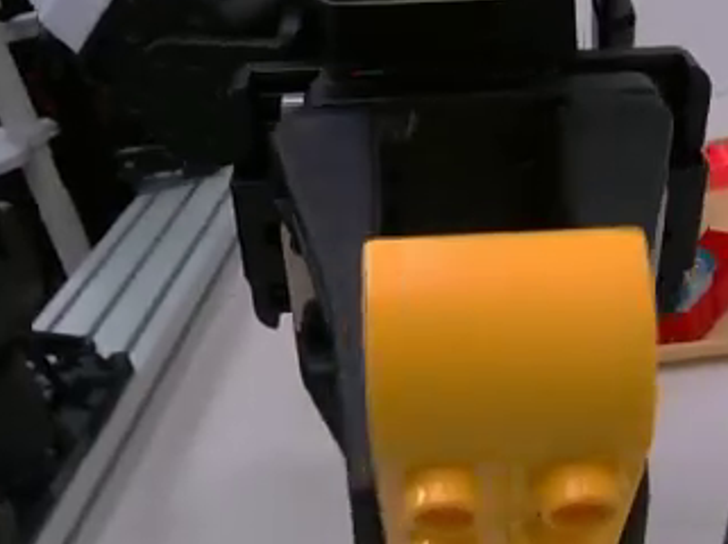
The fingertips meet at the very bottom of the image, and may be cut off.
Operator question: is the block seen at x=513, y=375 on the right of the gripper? Yes
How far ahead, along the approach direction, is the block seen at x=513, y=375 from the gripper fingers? 0.8 cm along the approach axis.
